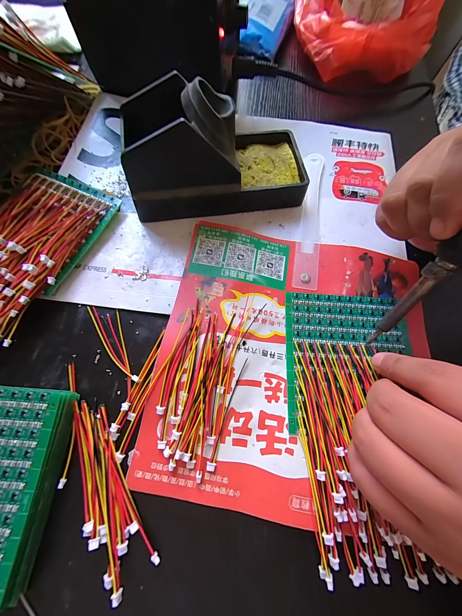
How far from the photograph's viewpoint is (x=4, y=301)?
15.6 cm

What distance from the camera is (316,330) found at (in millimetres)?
173

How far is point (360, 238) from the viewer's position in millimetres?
207

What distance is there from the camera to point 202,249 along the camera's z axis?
19.1 centimetres

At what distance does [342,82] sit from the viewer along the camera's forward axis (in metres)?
0.285

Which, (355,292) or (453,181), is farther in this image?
(355,292)

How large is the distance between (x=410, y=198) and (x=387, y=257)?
7.5 centimetres

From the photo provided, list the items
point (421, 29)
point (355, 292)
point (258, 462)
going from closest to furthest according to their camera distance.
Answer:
1. point (258, 462)
2. point (355, 292)
3. point (421, 29)

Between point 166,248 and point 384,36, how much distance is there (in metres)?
0.343

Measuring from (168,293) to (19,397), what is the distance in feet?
0.358

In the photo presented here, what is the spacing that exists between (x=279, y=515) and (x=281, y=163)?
0.269 m

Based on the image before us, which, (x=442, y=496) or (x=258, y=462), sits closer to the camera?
(x=442, y=496)

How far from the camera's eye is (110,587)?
4.63 inches

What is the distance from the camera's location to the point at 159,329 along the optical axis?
0.573 ft

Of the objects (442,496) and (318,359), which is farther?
(318,359)

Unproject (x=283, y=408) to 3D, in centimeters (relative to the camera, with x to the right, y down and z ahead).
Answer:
(3.6, 6.9, 15.6)

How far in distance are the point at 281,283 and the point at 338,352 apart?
0.225 feet

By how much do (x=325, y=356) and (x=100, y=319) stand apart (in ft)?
0.562

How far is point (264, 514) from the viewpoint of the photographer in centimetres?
13.6

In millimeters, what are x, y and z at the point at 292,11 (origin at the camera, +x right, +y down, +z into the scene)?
(80, -384, 295)

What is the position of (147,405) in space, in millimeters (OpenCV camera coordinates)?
(-55, 64, 150)

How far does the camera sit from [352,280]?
0.186 meters

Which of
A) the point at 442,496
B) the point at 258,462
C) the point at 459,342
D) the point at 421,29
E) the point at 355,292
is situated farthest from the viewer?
the point at 421,29
